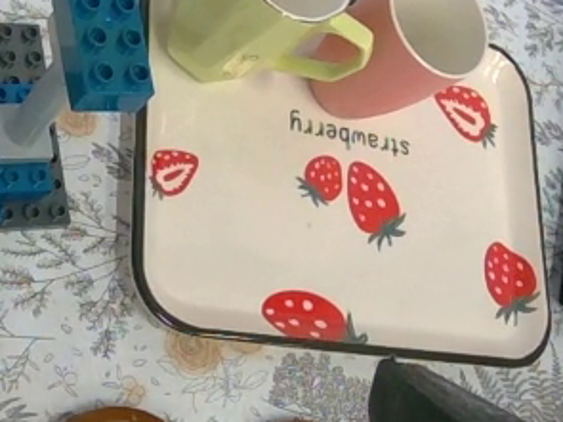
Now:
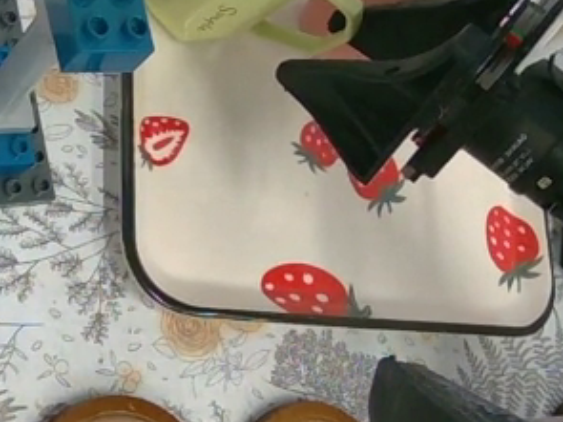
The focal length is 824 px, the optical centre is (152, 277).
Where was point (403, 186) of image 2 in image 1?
[403, 221]
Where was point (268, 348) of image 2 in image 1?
[266, 369]
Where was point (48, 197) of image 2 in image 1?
[64, 222]
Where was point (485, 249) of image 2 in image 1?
[483, 283]
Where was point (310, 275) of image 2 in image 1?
[309, 302]
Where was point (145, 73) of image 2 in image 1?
[159, 110]
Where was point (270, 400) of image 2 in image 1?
[266, 418]
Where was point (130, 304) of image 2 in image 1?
[137, 323]
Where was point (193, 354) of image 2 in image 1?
[195, 372]
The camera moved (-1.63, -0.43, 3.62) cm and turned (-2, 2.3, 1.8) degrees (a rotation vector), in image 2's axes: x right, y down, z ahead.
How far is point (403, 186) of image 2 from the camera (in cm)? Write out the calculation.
Match in image 1: (403, 221)
Lens distortion: small
With the camera's turn undone = (403, 221) rotated by (2, -2.3, -1.8) degrees = (366, 186)
Parallax in x = 366 - 403 = -37 px
Pixels from centre = 366 - 152 = 214 px
Depth = (focal length · move right - pixels from centre · move ahead) / parallax = (824 · (-1.63) - 214 · 3.62) / (-37) = (-1343.12 - 774.68) / (-37) = -2117.8 / (-37) = 57.2 cm
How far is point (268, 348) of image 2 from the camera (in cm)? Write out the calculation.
Match in image 1: (266, 369)
Lens distortion: small
With the camera's turn undone = (266, 369) rotated by (2, -2.3, -1.8) degrees = (235, 337)
Parallax in x = 235 - 268 = -33 px
Pixels from centre = 235 - 152 = 83 px
Depth = (focal length · move right - pixels from centre · move ahead) / parallax = (824 · (-1.63) - 83 · 3.62) / (-33) = (-1343.12 - 300.46) / (-33) = -1643.58 / (-33) = 49.8 cm
